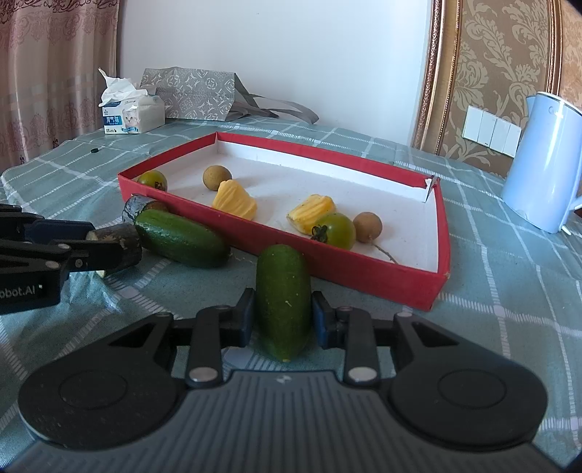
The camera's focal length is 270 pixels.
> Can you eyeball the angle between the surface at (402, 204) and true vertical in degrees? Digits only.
87
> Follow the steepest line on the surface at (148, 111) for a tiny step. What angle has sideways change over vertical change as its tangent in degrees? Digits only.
2
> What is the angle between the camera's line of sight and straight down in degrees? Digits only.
54
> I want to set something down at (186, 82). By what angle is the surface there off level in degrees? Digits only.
76
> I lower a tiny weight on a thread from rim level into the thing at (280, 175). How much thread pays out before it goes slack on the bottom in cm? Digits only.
3.2
